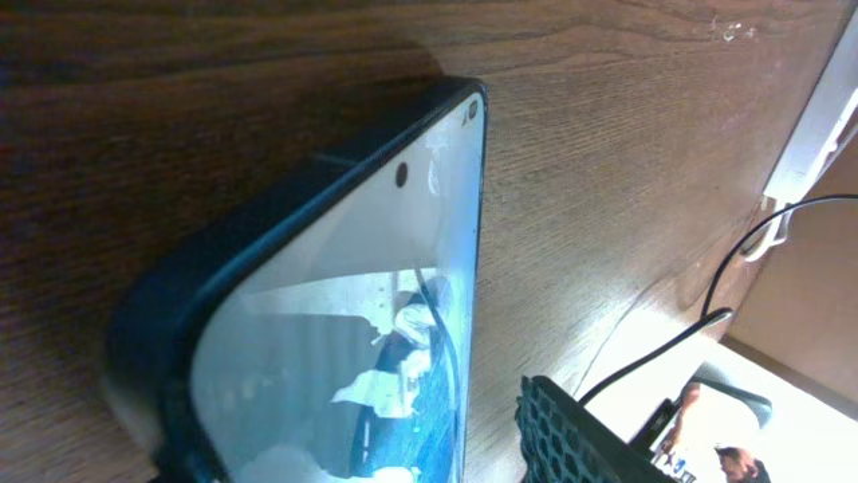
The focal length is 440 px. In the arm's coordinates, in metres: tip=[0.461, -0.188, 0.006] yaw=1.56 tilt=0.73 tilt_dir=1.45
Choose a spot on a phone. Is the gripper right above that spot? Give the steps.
Phone: at (350, 350)
Spot straight below the gripper: (422, 393)
Gap right in the image: about -0.017 m
Gap up in the image: about 0.025 m
Image right, in the arm's axes = (cos(yaw), sin(yaw)) = (cos(1.56), sin(1.56)) = (0.011, 1.000)
Image up, in the arm's axes = (-sin(yaw), cos(yaw)) = (-1.000, 0.011)
Move = gap right * image right + gap up * image up = -0.017 * (0.011, 1.000) + 0.025 * (-1.000, 0.011) = (-0.025, -0.017) m
New position = tip + move = (0.461, -0.188) + (-0.025, -0.017) = (0.436, -0.205) m
Length of the move = sqrt((-0.025)^2 + (-0.017)^2) = 0.030 m
Lined up (within 0.02 m)? 0.030 >= 0.02, so no
